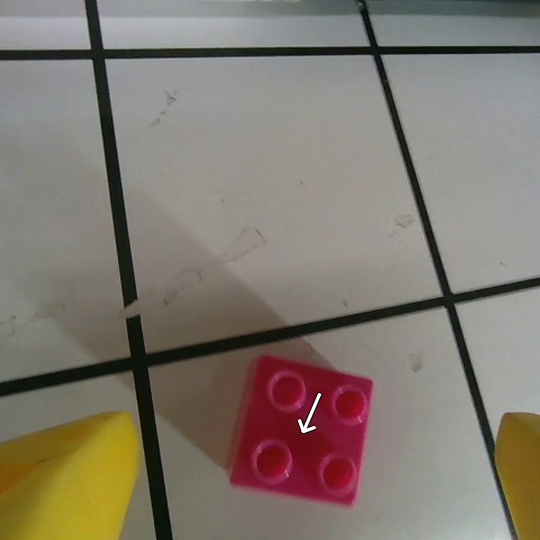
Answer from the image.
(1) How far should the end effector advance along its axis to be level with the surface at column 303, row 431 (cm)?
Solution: 1.1cm
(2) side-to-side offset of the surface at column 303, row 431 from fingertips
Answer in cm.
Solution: 0.3cm to the left
